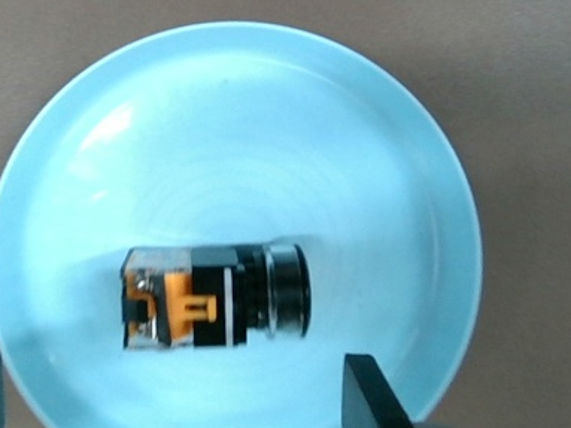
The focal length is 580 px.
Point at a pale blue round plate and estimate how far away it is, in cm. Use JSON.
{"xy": [175, 100], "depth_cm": 21.9}
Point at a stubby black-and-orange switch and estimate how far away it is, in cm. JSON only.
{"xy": [212, 300], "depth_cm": 19.7}
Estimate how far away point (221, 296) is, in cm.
19.8
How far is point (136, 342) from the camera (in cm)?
19.9
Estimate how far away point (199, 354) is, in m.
0.232
